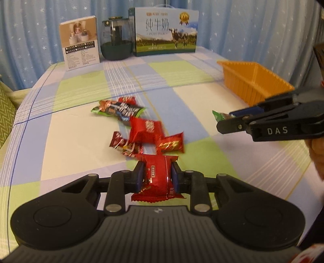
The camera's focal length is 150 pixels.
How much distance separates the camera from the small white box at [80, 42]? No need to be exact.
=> Looks like 0.41 m.
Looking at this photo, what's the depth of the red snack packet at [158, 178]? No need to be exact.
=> Looks like 0.13 m.
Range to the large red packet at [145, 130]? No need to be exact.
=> The camera is 0.22 m from the large red packet at [145, 130].
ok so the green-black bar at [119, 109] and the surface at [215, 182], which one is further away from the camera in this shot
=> The green-black bar at [119, 109] is farther.
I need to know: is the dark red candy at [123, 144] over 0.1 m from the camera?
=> Yes
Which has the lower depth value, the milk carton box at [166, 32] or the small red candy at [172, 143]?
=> The small red candy is closest.
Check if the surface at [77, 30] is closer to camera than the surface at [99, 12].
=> Yes
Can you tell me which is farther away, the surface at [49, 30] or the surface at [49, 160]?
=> It would be the surface at [49, 30].
